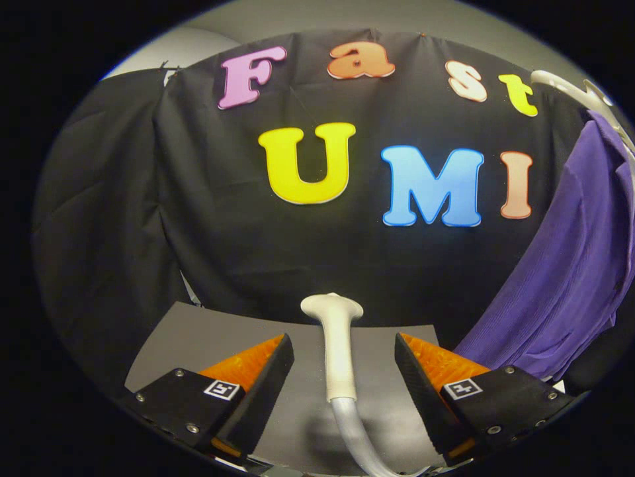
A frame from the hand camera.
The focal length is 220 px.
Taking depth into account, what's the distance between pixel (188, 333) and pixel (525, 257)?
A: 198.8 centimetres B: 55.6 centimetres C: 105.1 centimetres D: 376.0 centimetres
B
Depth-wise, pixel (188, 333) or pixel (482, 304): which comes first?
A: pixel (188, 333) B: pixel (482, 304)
A
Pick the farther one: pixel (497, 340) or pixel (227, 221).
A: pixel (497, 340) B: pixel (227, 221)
B
